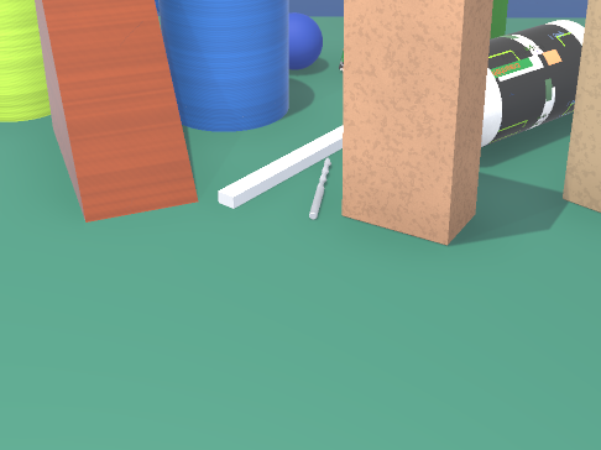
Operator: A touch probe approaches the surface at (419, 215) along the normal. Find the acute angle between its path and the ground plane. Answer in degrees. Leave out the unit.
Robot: 0
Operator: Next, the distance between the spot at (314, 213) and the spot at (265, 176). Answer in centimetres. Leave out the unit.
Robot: 4.7
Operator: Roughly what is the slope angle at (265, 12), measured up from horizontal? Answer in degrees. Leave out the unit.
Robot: 90
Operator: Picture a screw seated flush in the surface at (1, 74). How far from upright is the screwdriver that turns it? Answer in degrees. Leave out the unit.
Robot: 89
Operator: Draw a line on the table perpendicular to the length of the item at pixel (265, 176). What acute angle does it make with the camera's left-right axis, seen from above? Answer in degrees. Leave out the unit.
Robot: 40
